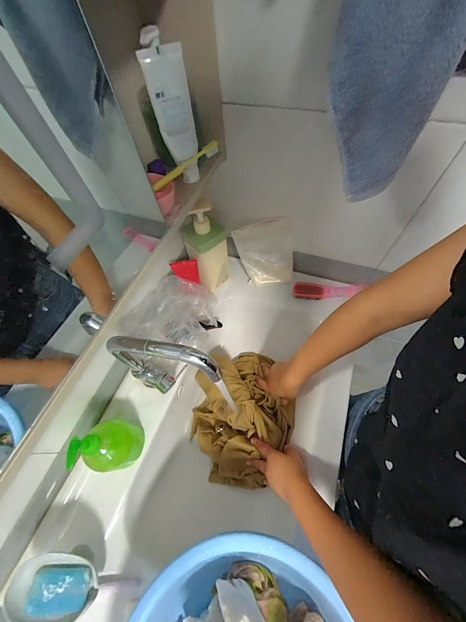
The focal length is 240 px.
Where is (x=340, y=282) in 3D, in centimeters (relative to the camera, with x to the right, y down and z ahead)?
(28.2, -7.4, 63.3)

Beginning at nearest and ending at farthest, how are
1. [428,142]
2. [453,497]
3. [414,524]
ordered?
[453,497] < [414,524] < [428,142]

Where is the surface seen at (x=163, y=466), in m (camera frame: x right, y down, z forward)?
(-0.159, 0.356, 0.553)

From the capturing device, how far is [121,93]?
1.143 ft

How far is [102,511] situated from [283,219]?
2.236 ft

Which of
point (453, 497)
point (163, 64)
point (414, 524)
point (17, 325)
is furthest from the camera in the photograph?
point (17, 325)

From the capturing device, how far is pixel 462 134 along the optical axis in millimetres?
324

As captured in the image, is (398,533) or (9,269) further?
(9,269)

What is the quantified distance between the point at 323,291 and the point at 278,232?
190 millimetres

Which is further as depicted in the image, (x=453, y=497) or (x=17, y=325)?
(x=17, y=325)

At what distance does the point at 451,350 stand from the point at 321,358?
0.666 feet

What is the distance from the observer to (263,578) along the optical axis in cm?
37.0

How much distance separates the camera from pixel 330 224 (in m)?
0.520

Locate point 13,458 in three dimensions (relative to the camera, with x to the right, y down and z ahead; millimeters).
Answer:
(-202, 135, 222)

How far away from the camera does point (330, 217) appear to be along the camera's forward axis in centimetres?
50.8

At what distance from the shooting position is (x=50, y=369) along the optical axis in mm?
526

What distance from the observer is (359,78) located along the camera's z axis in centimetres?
25.1

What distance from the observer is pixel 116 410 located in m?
0.507

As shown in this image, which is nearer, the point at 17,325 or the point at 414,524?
the point at 414,524

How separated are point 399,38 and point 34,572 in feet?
2.532

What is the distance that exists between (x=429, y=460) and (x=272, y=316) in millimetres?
466

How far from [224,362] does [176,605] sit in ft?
1.337

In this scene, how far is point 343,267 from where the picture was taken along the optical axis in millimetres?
599
